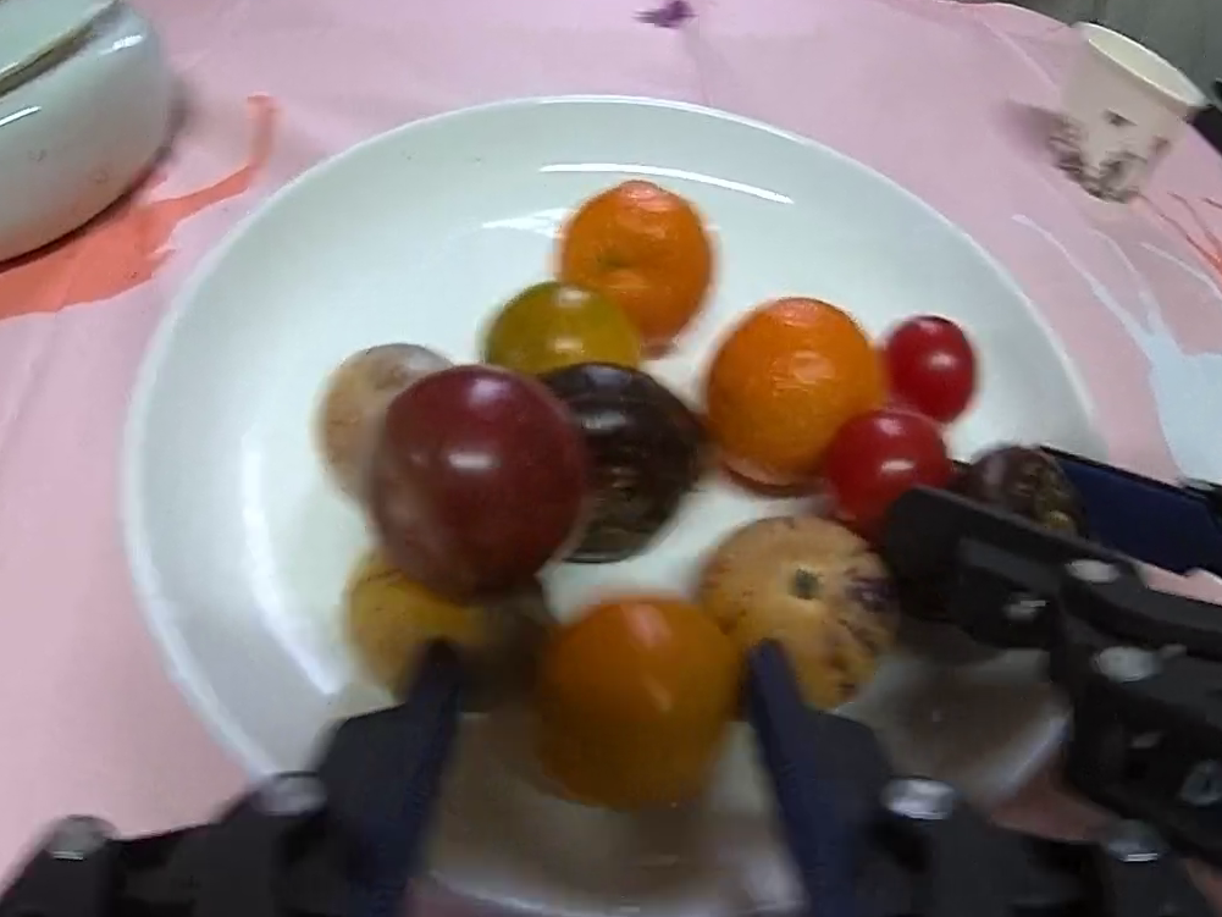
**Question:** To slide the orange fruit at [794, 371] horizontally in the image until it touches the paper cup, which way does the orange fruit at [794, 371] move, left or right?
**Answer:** Right

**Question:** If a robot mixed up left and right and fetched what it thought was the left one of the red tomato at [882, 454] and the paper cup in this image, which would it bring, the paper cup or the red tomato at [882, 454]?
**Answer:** The paper cup

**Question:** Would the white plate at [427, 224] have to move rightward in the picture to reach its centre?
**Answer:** Yes

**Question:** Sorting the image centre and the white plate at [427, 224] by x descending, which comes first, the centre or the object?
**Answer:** The centre

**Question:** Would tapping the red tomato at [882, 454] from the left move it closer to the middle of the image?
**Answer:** No

